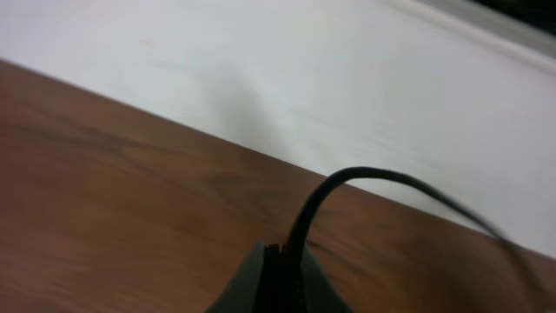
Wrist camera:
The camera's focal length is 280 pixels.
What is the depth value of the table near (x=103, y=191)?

46.3 centimeters

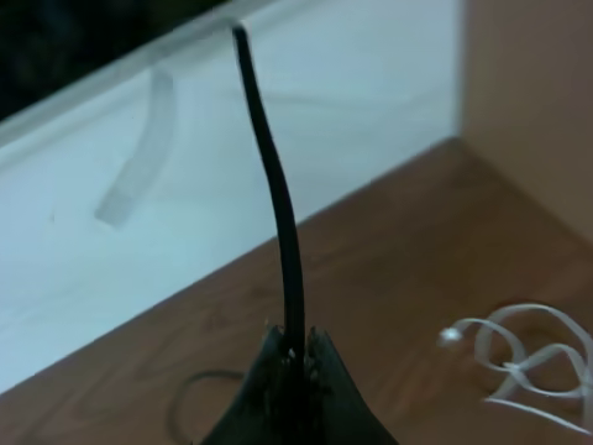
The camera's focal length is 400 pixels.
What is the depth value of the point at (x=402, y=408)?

52.9 centimeters

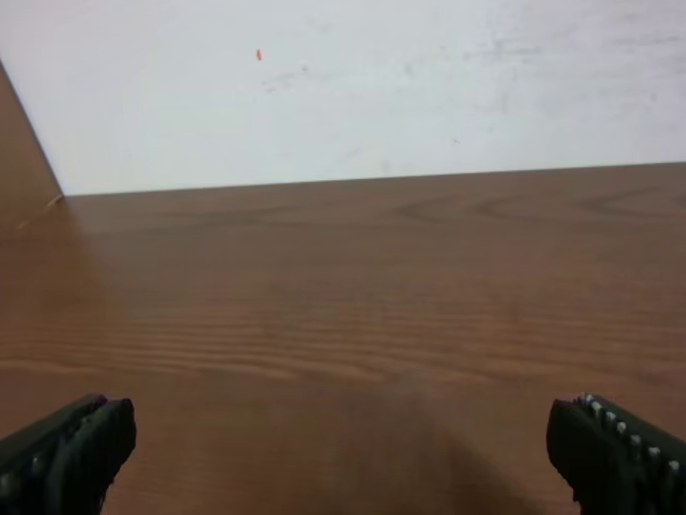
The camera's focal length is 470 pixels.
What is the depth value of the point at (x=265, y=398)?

31.7 centimeters

